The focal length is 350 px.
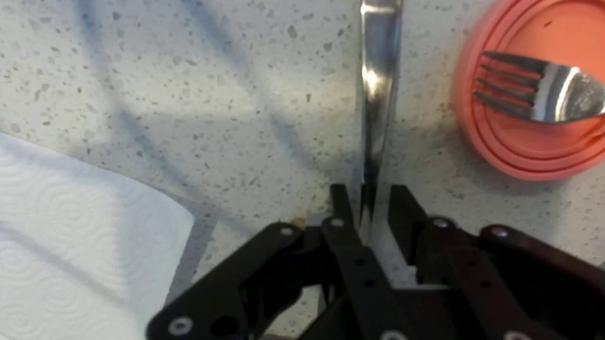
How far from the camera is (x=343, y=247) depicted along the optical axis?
105mm

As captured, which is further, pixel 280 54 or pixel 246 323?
pixel 280 54

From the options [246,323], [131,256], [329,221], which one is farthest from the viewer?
[131,256]

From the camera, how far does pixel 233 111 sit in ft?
0.501

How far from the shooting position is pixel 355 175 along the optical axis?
0.168m

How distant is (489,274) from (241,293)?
0.216 ft

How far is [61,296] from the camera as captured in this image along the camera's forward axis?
6.99 inches

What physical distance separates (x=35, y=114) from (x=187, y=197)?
71 millimetres

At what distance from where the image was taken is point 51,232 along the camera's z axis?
0.166m

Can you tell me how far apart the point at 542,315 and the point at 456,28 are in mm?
113

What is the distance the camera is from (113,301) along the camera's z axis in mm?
181

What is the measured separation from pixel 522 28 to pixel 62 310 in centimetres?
25.6

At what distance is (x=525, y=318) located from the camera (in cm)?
7.4

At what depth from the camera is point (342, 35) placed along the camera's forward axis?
0.476 feet

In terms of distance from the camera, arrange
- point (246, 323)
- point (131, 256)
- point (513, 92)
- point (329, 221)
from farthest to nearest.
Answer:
point (131, 256)
point (513, 92)
point (329, 221)
point (246, 323)

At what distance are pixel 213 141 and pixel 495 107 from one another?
125 millimetres

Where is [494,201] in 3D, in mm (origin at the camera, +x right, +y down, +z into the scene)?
(98, 15, 179)

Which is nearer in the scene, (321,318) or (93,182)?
(321,318)

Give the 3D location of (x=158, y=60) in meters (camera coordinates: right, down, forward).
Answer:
(-0.060, -0.046, 0.143)

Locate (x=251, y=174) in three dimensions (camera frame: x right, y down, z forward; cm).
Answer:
(-2.5, 0.1, 16.3)

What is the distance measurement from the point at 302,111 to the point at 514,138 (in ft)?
0.320

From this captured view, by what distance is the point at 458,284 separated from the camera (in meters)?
0.089

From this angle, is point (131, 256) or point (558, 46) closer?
point (558, 46)
